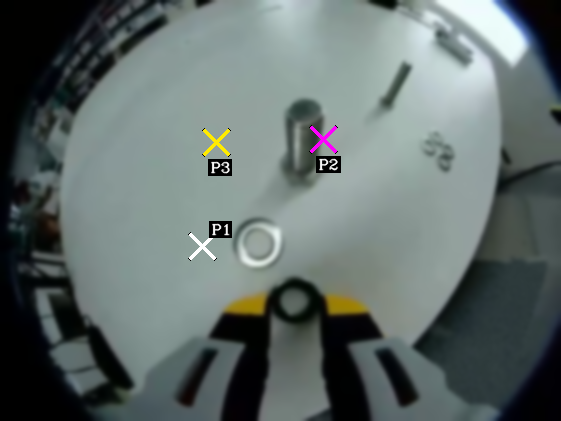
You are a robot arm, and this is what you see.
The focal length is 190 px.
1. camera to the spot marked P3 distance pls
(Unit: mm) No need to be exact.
151
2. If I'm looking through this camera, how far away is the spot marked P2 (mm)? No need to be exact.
147
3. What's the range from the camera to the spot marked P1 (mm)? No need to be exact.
134
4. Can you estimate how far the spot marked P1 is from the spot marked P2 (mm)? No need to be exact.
133
